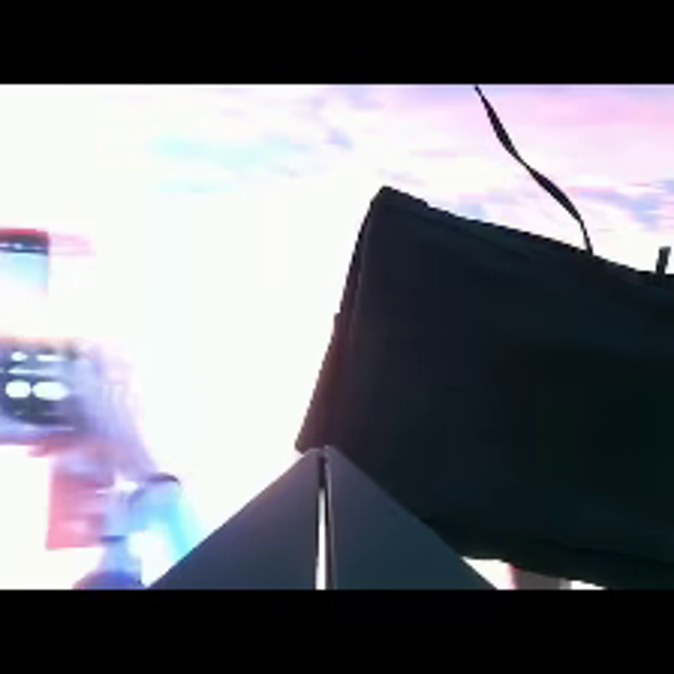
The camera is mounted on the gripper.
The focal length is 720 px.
viewer distance to the point at (58, 482) - 44.1cm
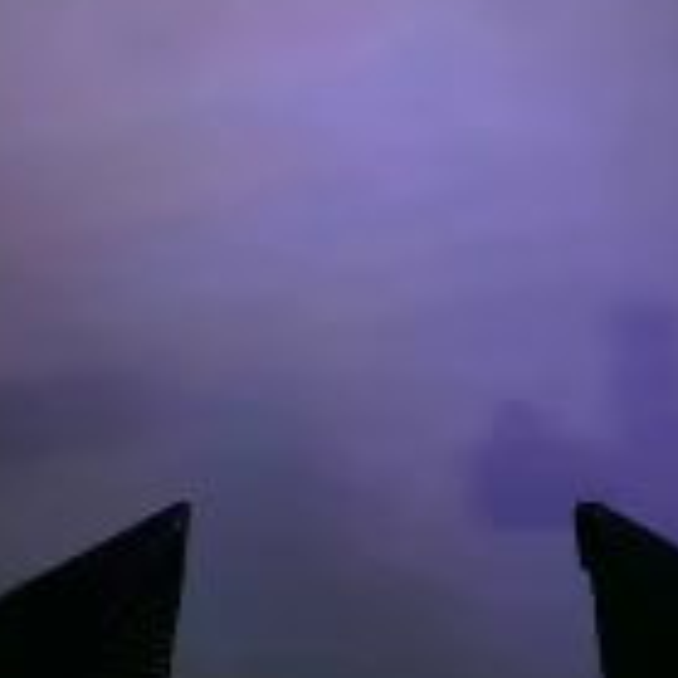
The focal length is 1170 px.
viewer distance to the point at (139, 114) - 32.5cm
